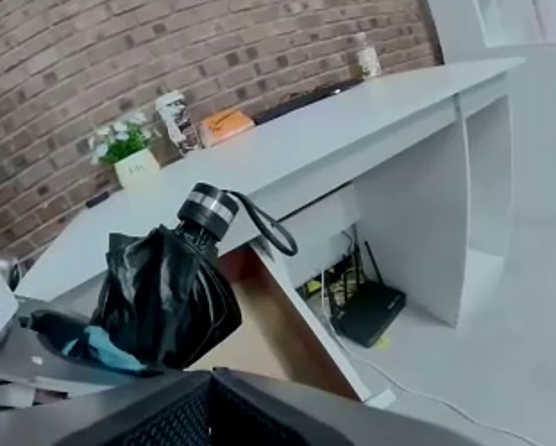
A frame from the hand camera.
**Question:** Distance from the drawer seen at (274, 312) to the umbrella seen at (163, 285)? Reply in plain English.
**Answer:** It's about 32.3cm.

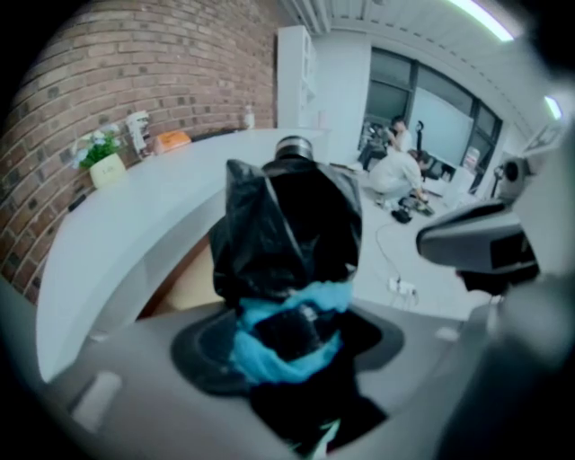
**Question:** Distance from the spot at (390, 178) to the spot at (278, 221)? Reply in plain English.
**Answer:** It's about 179.1cm.

